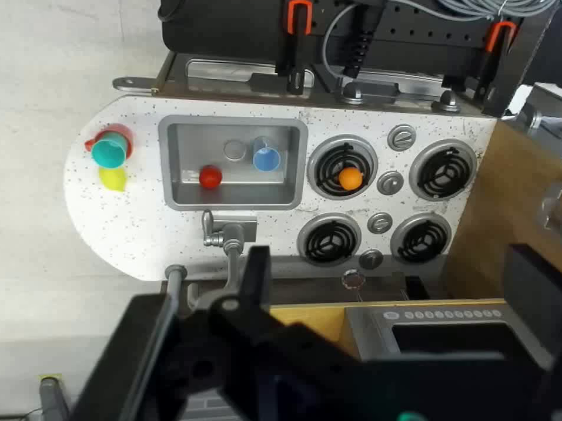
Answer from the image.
### what is distance of the blue cup at (267,157) to the camera
Measure in millimetres.
757 millimetres

### Tell me the distance from the viewpoint to the faucet at (233,239). Measure in millimetres.
759 millimetres

### Order the orange ball at (350,179) and point (237,54) by distance to the camera: which is closest?
point (237,54)

### How much farther from the camera is point (9,206) than point (167,200)? Measure in millimetres.
602 millimetres

### Is it the case that the red ball at (210,177) lies farther from the camera than the teal cup at (110,151)? Yes or no?
yes

### From where the camera stands, is point (27,403) or point (7,37) closer?
point (7,37)

